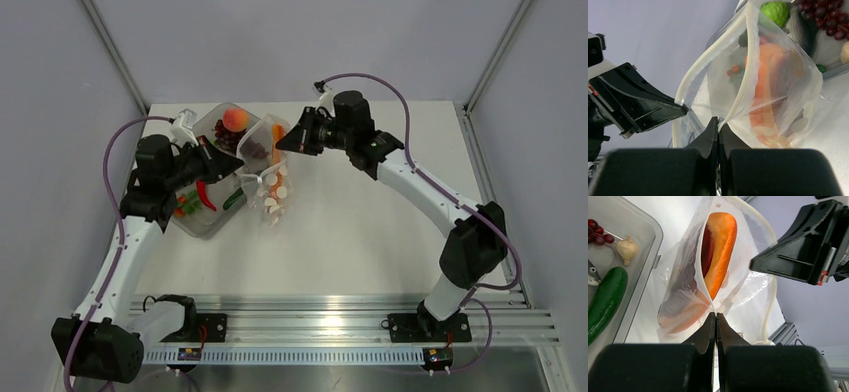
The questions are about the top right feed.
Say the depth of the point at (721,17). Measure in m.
0.663m.
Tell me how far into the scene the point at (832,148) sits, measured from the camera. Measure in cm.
31.6cm.
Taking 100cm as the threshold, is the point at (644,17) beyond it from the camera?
No.
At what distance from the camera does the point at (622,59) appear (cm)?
55.9cm.
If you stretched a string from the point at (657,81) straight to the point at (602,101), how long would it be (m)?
0.461m.
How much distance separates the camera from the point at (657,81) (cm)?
66.2cm.
